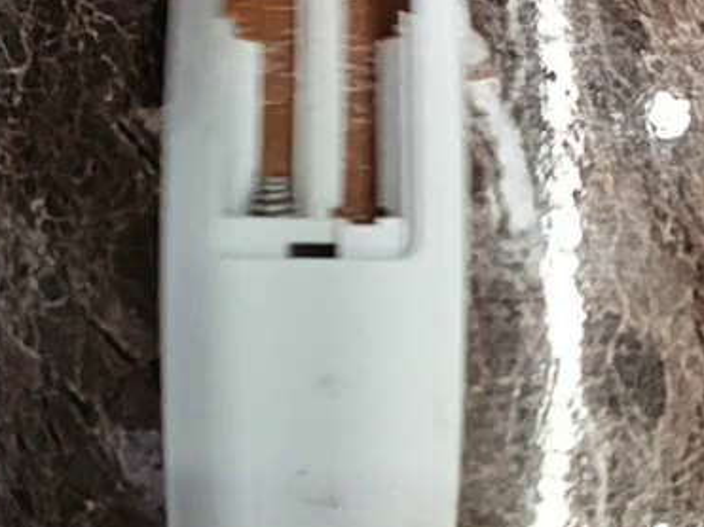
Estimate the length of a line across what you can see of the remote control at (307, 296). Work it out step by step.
Actual span ≈ 3.6 cm
Edges: (159, 296), (465, 298)
Span in pixels = √((465 − 159)² + (298 − 296)²) = 306 px
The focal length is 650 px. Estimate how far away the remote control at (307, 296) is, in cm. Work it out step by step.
Depth = focal length × actual span ÷ span in pixels = 650 × 3.6 ÷ 306 = 7.6 cm
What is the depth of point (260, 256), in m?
0.07
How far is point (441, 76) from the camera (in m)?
0.08
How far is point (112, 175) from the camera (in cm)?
9.5
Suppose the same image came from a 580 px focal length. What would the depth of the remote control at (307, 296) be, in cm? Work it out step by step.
Depth = focal length × actual span ÷ span in pixels = 580 × 3.6 ÷ 306 = 6.8 cm
